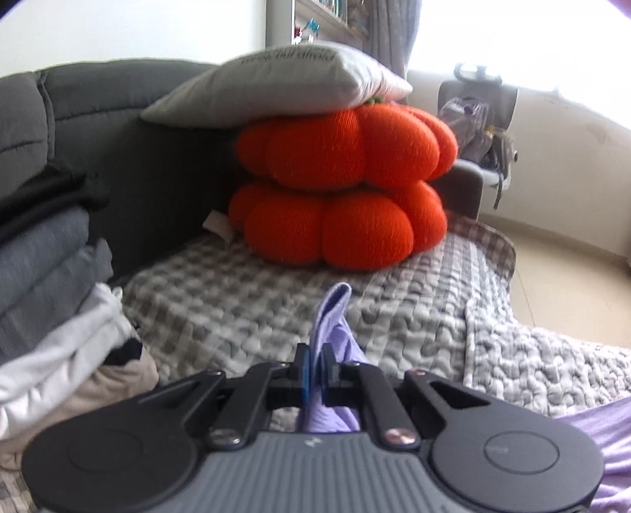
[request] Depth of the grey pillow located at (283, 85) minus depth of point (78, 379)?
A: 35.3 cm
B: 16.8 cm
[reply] B
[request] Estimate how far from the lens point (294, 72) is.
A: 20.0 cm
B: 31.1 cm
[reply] B
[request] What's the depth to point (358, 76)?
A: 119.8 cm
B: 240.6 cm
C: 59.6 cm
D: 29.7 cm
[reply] D
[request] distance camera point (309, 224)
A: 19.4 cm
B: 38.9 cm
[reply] B
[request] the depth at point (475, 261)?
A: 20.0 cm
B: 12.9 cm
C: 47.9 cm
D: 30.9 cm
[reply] C
